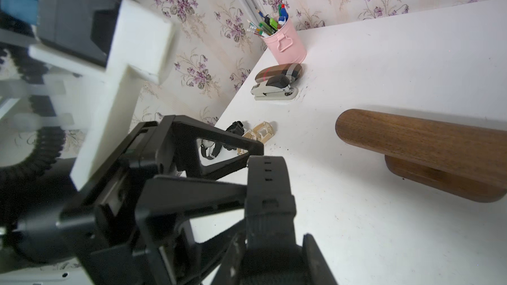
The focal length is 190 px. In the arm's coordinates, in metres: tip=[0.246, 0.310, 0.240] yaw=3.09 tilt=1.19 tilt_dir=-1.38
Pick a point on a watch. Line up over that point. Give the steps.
Watch: at (268, 184)
Going straight down, the gripper lands at: (273, 244)
Gap right in the image ~ 0.003 m
Gap up in the image ~ 0.025 m
Image right, in the arm's axes = (cos(yaw), sin(yaw)) = (cos(3.09), sin(3.09)) = (-0.999, 0.052)
Image up, in the arm's axes = (-sin(yaw), cos(yaw)) = (-0.052, -0.999)
Move = gap right * image right + gap up * image up = 0.003 * (-0.999, 0.052) + 0.025 * (-0.052, -0.999) = (-0.004, -0.025) m
New position = tip + move = (0.246, 0.310) + (-0.004, -0.025) = (0.242, 0.285) m
Distance to move = sqrt((-0.004)**2 + (-0.025)**2) = 0.025 m
Lined up already (within 0.02 m)? 0.025 >= 0.02, so no
